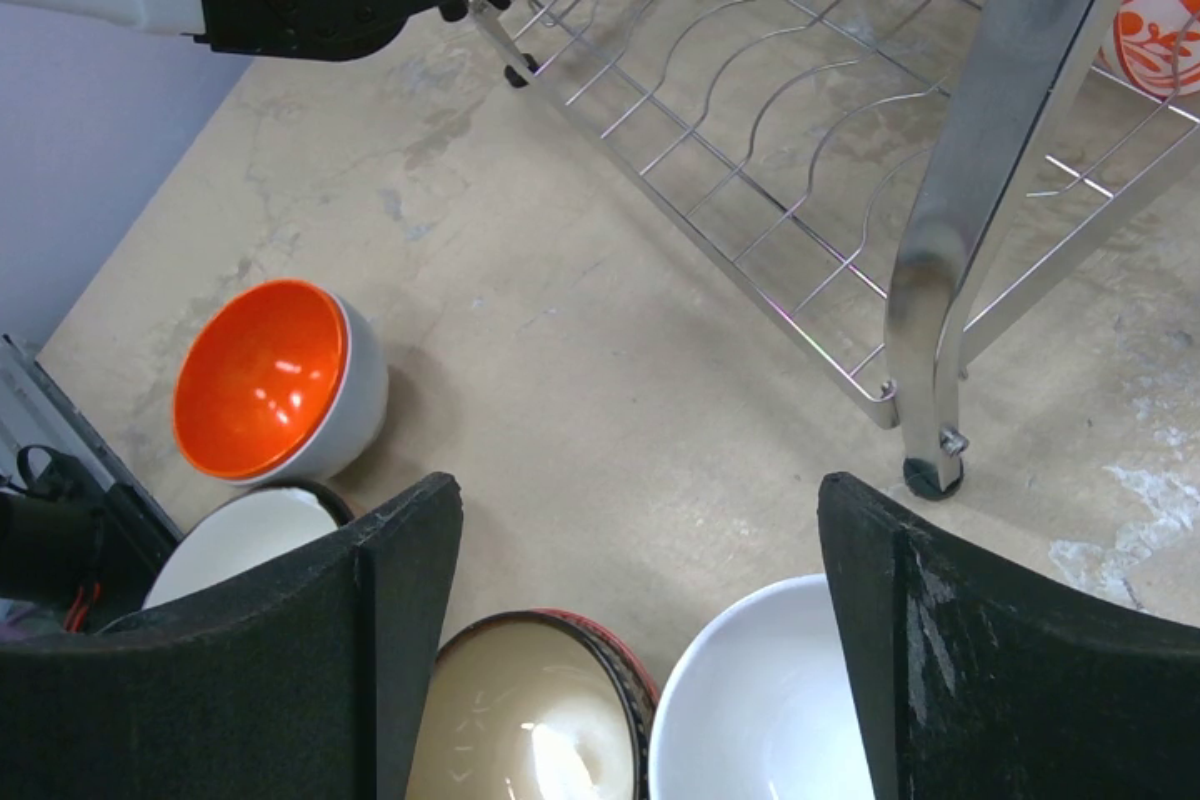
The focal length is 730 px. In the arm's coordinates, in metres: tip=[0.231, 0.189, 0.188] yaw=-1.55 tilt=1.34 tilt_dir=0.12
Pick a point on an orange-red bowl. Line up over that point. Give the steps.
Orange-red bowl: at (262, 367)
Where the gripper would land: (768, 576)
Error right in the image ≈ -0.292 m
Error up in the image ≈ 0.148 m
Image right, in the arm's axes = (cos(yaw), sin(yaw)) = (cos(-1.55), sin(-1.55)) = (0.021, -1.000)
Image up, in the arm's axes = (-sin(yaw), cos(yaw)) = (1.000, 0.021)
Move = error right × image right + error up × image up = -0.292 × (0.021, -1.000) + 0.148 × (1.000, 0.021) = (0.142, 0.295) m
Goal = tip + move = (0.231, 0.189) + (0.142, 0.295) = (0.373, 0.484) m
Length of the move = √(0.142² + 0.295²) = 0.327 m
Lined up already (within 0.02 m)? 0.327 ≥ 0.02, so no
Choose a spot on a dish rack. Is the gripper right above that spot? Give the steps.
Dish rack: at (860, 142)
Where the gripper would land: (768, 576)
Error right in the image ≈ 0.047 m
Error up in the image ≈ 0.229 m
Image right, in the arm's axes = (cos(yaw), sin(yaw)) = (cos(-1.55), sin(-1.55)) = (0.021, -1.000)
Image up, in the arm's axes = (-sin(yaw), cos(yaw)) = (1.000, 0.021)
Move = error right × image right + error up × image up = 0.047 × (0.021, -1.000) + 0.229 × (1.000, 0.021) = (0.230, -0.042) m
Goal = tip + move = (0.231, 0.189) + (0.230, -0.042) = (0.461, 0.147) m
Length of the move = √(0.230² + (-0.042)²) = 0.234 m
Lined up (within 0.02 m)? 0.234 ≥ 0.02, so no
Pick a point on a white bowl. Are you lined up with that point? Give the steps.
White bowl: at (759, 740)
Where the gripper would land: (768, 576)
Error right in the image ≈ -0.018 m
Error up in the image ≈ -0.049 m
Image right, in the arm's axes = (cos(yaw), sin(yaw)) = (cos(-1.55), sin(-1.55)) = (0.021, -1.000)
Image up, in the arm's axes = (-sin(yaw), cos(yaw)) = (1.000, 0.021)
Move = error right × image right + error up × image up = -0.018 × (0.021, -1.000) + (-0.049) × (1.000, 0.021) = (-0.049, 0.017) m
Goal = tip + move = (0.231, 0.189) + (-0.049, 0.017) = (0.182, 0.206) m
Length of the move = √((-0.049)² + 0.017²) = 0.052 m
Lined up (within 0.02 m)? 0.052 ≥ 0.02, so no
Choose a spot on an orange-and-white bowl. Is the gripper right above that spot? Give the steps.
Orange-and-white bowl: at (1130, 42)
Where the gripper would land: (768, 576)
Error right in the image ≈ 0.149 m
Error up in the image ≈ 0.187 m
Image right, in the arm's axes = (cos(yaw), sin(yaw)) = (cos(-1.55), sin(-1.55)) = (0.021, -1.000)
Image up, in the arm's axes = (-sin(yaw), cos(yaw)) = (1.000, 0.021)
Move = error right × image right + error up × image up = 0.149 × (0.021, -1.000) + 0.187 × (1.000, 0.021) = (0.190, -0.145) m
Goal = tip + move = (0.231, 0.189) + (0.190, -0.145) = (0.421, 0.044) m
Length of the move = √(0.190² + (-0.145)²) = 0.239 m
Lined up (within 0.02 m)? 0.239 ≥ 0.02, so no
